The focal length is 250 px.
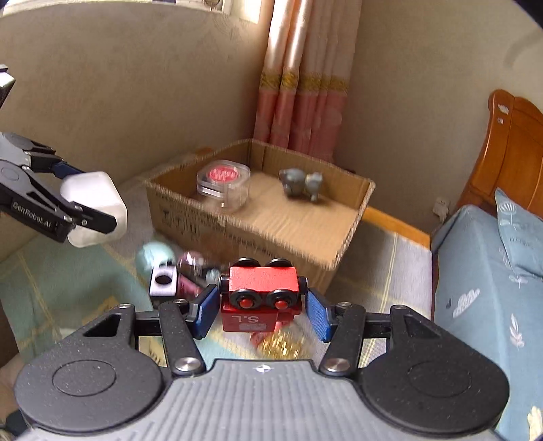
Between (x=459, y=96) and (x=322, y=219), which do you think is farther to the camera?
(x=459, y=96)

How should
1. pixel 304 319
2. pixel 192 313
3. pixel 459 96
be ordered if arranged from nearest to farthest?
1. pixel 192 313
2. pixel 304 319
3. pixel 459 96

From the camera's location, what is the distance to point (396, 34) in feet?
2.650

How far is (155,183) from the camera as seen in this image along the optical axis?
310 mm

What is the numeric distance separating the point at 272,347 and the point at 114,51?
485mm

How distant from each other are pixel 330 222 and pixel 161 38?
47.0 cm

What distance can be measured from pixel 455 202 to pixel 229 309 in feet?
4.710

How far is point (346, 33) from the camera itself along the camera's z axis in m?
0.700

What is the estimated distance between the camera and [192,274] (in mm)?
235

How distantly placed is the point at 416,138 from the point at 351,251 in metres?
1.065

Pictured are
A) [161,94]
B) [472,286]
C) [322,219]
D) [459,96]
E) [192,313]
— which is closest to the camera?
[192,313]

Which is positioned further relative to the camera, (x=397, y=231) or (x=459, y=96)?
(x=459, y=96)

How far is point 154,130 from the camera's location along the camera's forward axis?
0.464 m

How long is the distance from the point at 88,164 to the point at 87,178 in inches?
8.06

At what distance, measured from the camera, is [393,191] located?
1.258 meters

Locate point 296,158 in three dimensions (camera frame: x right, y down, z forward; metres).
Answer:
(0.059, -0.134, 0.443)

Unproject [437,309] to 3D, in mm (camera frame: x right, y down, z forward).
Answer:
(661, 291, 765)

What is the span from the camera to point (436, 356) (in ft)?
0.167

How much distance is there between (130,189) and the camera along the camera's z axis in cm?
41.3

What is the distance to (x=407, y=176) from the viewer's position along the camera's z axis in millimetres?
1173

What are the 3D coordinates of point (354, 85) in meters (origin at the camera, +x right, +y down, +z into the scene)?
(0.461, -0.749, 1.067)

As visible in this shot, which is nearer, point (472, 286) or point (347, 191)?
point (347, 191)

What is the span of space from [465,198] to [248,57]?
1090mm
